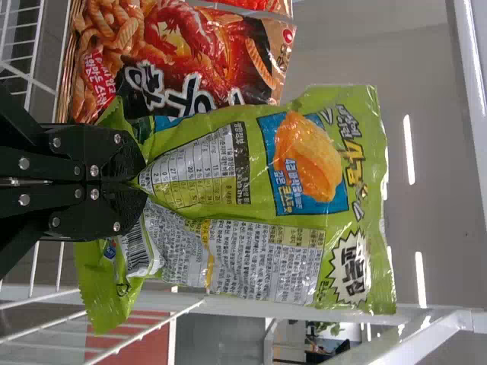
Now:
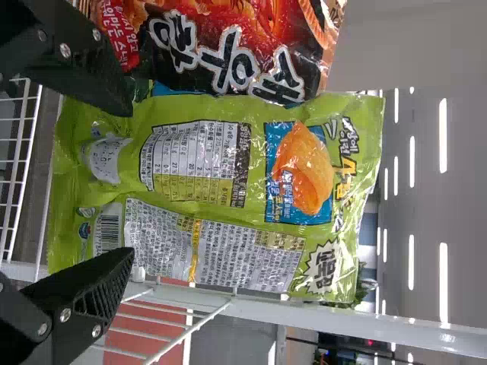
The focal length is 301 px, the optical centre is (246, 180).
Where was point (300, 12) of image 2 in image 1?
[250, 61]
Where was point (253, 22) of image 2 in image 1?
[210, 70]
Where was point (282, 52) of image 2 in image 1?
[235, 93]
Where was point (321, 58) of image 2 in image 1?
[270, 96]
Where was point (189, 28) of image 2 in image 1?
[157, 75]
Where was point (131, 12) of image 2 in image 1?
[109, 62]
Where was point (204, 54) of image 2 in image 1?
[170, 95]
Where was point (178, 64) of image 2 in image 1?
[149, 103]
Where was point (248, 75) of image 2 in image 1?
[208, 112]
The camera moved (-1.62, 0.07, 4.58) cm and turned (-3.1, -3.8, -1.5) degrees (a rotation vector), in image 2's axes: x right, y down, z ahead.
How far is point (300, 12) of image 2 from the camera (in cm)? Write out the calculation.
Same point in image 1: (250, 61)
Lens distortion: small
Without the rotation = (250, 61) rotated by (3.1, 3.8, 1.5) degrees = (274, 42)
Disparity in y = 42 − 12 = 30 px
Pixels from centre = 42 − 180 = -138 px
Depth = (focal length × move down − pixels from centre × move ahead) ÷ disparity = (301 × 0.07 − (-138) × 4.58) ÷ 30 = (21.07 − (-632.04)) ÷ 30 = 653.11 ÷ 30 = 21.8 cm
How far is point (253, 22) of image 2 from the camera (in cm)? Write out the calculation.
Same point in image 1: (210, 70)
Lens distortion: small
Without the rotation = (210, 70) rotated by (3.1, 3.8, 1.5) degrees = (233, 51)
Disparity in y = 51 − 22 = 29 px
Pixels from centre = 51 − 180 = -129 px
Depth = (focal length × move down − pixels from centre × move ahead) ÷ disparity = (301 × 0.07 − (-129) × 4.58) ÷ 29 = (21.07 − (-590.82)) ÷ 29 = 611.89 ÷ 29 = 21.1 cm
